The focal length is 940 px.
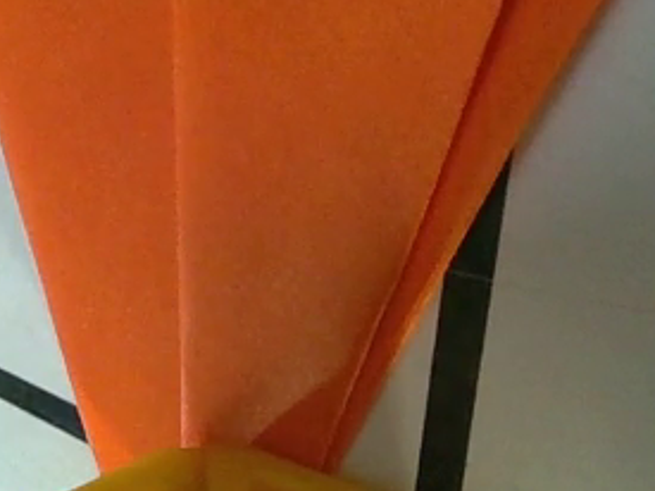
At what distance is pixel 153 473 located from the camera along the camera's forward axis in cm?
8.5

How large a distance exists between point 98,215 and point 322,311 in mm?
25

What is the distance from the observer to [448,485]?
0.079m

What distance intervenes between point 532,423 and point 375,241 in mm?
18

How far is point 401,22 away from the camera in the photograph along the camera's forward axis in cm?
7.0

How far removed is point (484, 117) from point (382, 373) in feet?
0.077

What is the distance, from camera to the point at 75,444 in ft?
0.331

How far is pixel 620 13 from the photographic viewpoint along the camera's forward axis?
0.062 m

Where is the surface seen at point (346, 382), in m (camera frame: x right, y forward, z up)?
(0.001, 0.082, -0.011)

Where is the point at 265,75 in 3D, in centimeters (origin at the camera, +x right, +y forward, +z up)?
(-0.5, 7.6, 1.4)

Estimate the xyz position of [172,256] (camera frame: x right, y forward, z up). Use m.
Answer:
(-0.015, 0.088, -0.001)

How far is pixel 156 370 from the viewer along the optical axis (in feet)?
0.305

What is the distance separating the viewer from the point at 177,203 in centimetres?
8.5

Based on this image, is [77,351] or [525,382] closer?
[525,382]

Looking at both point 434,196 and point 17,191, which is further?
point 17,191

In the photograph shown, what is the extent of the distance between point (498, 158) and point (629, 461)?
0.89 inches

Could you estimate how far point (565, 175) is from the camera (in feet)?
0.220

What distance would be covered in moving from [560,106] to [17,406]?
68mm

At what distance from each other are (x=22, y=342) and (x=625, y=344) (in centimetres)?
6.2

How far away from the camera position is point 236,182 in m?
0.080
